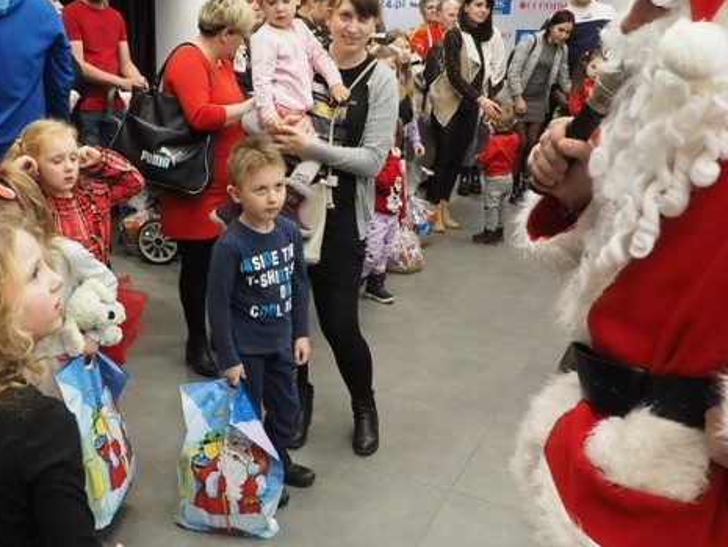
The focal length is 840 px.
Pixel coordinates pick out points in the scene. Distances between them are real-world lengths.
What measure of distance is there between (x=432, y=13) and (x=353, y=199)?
4.57 m

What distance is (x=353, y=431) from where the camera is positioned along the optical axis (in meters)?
3.21

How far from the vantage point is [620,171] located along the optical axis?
1218 millimetres

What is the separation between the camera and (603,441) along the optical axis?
1187mm

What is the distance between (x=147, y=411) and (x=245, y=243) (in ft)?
3.57

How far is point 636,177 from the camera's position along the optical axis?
3.89 feet

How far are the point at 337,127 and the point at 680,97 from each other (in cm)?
184

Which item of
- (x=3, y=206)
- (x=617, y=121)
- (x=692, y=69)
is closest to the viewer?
(x=692, y=69)

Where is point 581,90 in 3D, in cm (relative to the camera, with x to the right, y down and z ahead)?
(131, -112, 534)

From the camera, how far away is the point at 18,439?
1186 mm

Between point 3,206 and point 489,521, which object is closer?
point 3,206

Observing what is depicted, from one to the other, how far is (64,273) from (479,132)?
4600 mm

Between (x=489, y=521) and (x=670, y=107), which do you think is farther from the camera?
(x=489, y=521)

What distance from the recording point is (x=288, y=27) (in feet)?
10.2

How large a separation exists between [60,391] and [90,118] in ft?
12.3

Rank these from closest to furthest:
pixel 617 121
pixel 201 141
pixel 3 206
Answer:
pixel 617 121, pixel 3 206, pixel 201 141

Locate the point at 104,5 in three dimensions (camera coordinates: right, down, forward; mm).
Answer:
(-1841, -1899, 5811)

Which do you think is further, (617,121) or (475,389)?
(475,389)

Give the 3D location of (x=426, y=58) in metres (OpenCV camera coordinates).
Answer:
(0.42, -1.49, 5.96)

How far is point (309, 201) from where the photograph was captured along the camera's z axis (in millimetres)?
2837

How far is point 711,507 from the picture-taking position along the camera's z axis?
116cm

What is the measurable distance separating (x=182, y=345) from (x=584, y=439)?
2.87 meters

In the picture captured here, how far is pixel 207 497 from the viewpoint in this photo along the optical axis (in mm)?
2512
